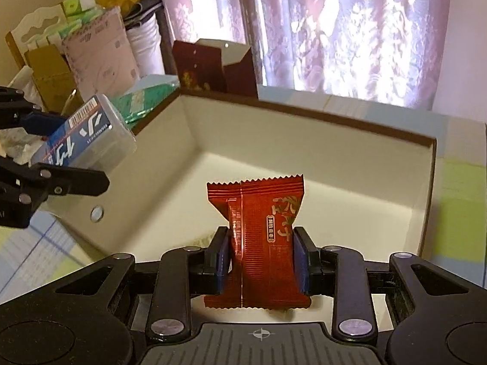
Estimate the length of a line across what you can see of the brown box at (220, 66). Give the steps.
Real size ≈ 12.0 cm
Opposite edges: (174, 60), (254, 71)
Apparent size = √((254 - 174)² + (71 - 60)²) = 81 px
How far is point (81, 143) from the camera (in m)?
0.187
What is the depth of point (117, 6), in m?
1.195
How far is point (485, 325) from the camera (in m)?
0.049
